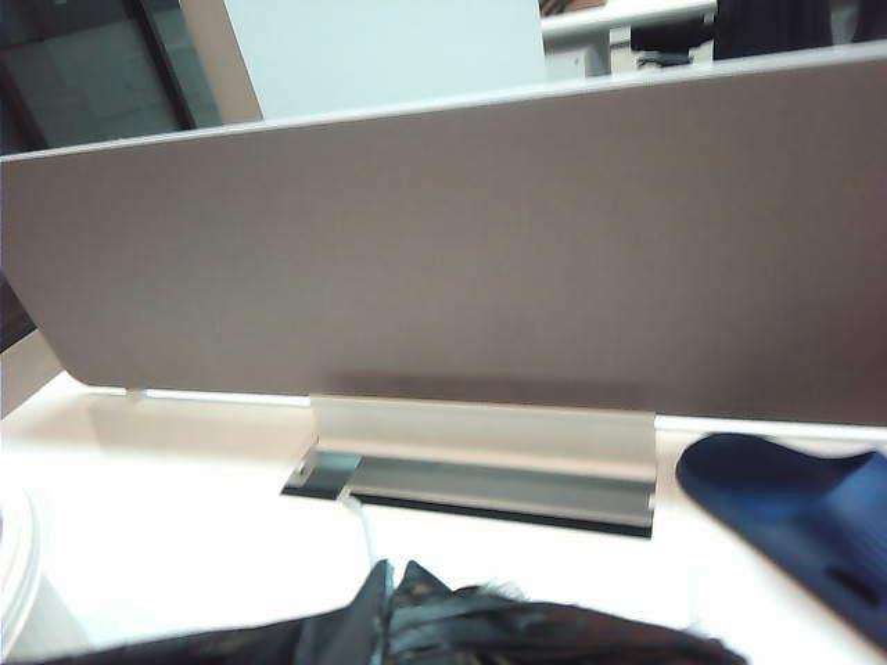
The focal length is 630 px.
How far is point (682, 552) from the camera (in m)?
0.51
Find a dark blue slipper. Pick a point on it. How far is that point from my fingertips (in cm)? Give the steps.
Where the fingertips would meet: at (392, 575), depth ≈ 9.6 cm
Dark blue slipper: at (811, 511), depth ≈ 45.2 cm
Ahead = object depth - fingertip depth = 45.2 - 9.6 = 35.6 cm
Right of the fingertips ≈ 26.5 cm
Down from the fingertips ≈ 9.2 cm
Total distance = √(ahead² + right² + down²) = √(35.6² + 26.5² + 9.2²) = 45.3 cm
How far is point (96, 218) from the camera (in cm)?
68.1
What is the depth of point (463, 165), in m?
0.52
